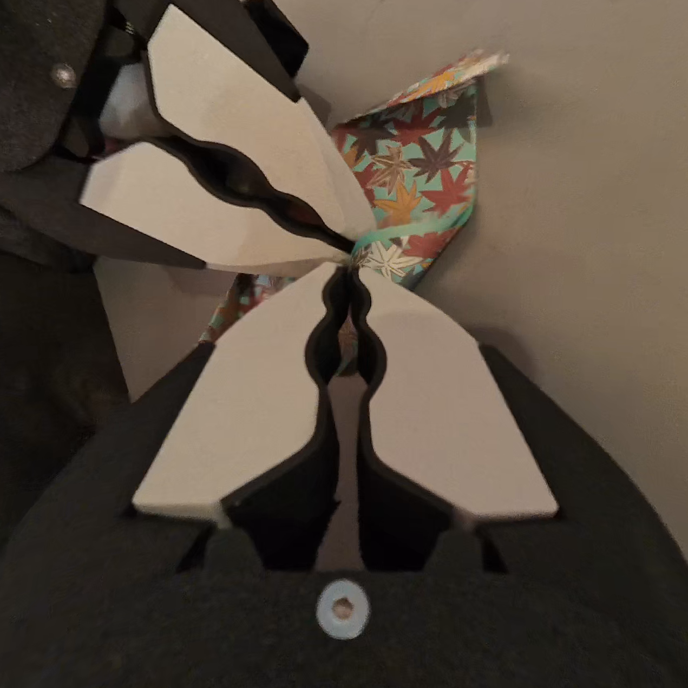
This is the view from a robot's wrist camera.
spatial distance the surface at [97, 422] to the surface at [293, 611]: 25.2 centimetres.
spatial distance the surface at [238, 15] to the surface at [37, 358]: 24.6 centimetres.
spatial distance the surface at [576, 171] to the surface at [277, 359]: 10.1 centimetres.
less depth (the surface at [576, 171] vs the surface at [277, 359]): The surface at [277, 359].
